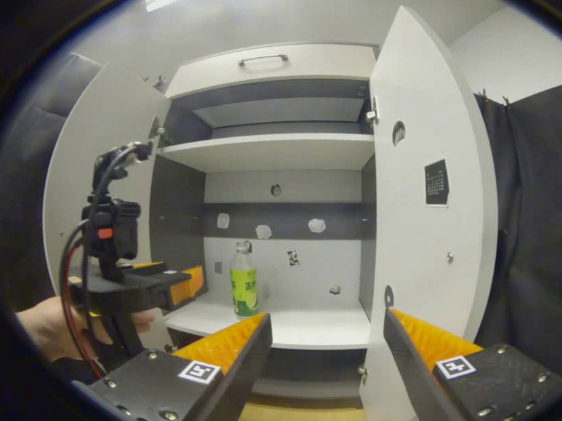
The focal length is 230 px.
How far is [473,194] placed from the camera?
0.103 metres

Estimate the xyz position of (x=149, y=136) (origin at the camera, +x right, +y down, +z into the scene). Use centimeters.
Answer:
(-29.3, -18.3, 39.6)

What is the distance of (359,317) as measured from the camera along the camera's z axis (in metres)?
0.495

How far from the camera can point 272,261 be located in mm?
682

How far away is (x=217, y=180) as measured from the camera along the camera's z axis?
0.717 m

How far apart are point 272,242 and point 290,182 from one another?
0.720 ft

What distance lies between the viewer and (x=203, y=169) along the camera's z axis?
2.111 ft

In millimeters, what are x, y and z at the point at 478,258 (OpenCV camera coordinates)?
(121, 32, 93)

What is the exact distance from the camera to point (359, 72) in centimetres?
37.1

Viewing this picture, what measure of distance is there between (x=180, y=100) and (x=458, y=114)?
58.2 centimetres

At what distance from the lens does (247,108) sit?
0.561 metres

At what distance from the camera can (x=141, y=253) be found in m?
0.386

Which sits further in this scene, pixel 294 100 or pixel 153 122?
pixel 294 100

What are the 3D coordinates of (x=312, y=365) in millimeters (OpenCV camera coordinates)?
(69, 533, 514)

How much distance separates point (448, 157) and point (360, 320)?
0.505 m

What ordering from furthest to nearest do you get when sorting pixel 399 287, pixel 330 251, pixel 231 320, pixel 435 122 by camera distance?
pixel 330 251 → pixel 231 320 → pixel 399 287 → pixel 435 122

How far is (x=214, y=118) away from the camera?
623 millimetres

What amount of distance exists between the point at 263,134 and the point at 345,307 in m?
0.668

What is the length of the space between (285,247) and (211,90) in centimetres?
54.6

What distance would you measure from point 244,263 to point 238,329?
0.414m

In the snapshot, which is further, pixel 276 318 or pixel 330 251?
pixel 330 251

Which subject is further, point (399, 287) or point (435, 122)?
point (399, 287)

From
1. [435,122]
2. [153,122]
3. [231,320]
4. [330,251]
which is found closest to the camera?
[435,122]
